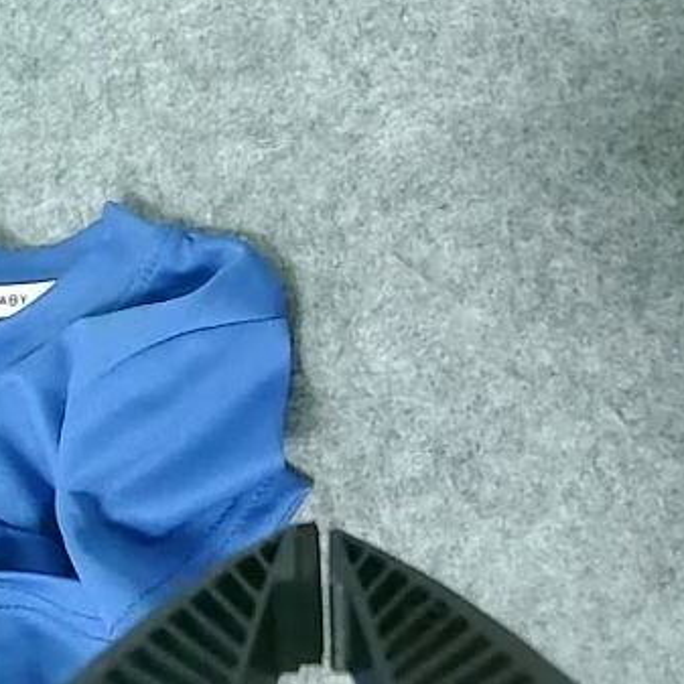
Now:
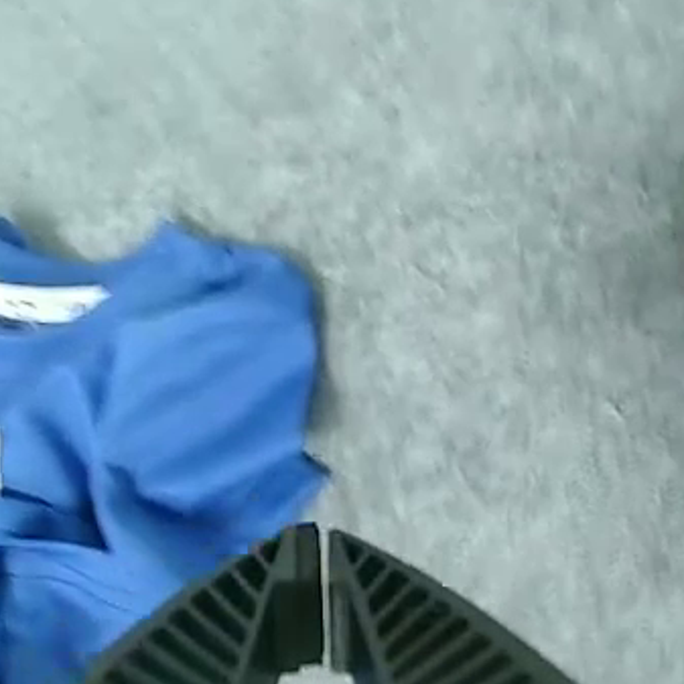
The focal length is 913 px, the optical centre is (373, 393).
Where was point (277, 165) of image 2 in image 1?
[233, 136]
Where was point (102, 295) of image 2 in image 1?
[48, 288]
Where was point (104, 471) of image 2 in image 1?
[67, 496]
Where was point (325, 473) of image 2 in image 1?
[307, 483]
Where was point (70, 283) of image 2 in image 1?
[14, 281]
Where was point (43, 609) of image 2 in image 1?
[11, 641]
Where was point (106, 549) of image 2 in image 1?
[75, 578]
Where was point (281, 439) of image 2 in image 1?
[258, 448]
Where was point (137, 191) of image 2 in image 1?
[76, 165]
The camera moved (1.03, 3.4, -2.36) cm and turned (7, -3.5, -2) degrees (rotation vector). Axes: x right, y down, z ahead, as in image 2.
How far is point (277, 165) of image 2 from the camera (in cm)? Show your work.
In image 1: (233, 136)
Lens distortion: small
Without the rotation = (233, 136) rotated by (-7, 3.5, 2) degrees = (299, 251)
Disparity in y = 251 − 165 = 86 px
Pixels from centre = 251 − 393 = -142 px
Depth = (focal length × move down − pixels from centre × move ahead) ÷ disparity = (913 × 3.4 − (-142) × (-2.36)) ÷ 86 = (3104.2 − 335.12) ÷ 86 = 2769.08 ÷ 86 = 32.2 cm
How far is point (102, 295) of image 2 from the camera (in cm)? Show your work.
In image 1: (48, 288)
Lens distortion: small
Without the rotation = (48, 288) rotated by (-7, 3.5, 2) degrees = (113, 391)
Disparity in y = 391 − 295 = 96 px
Pixels from centre = 391 − 393 = -2 px
Depth = (focal length × move down − pixels from centre × move ahead) ÷ disparity = (913 × 3.4 − (-2) × (-2.36)) ÷ 96 = (3104.2 − 4.72) ÷ 96 = 3099.48 ÷ 96 = 32.3 cm
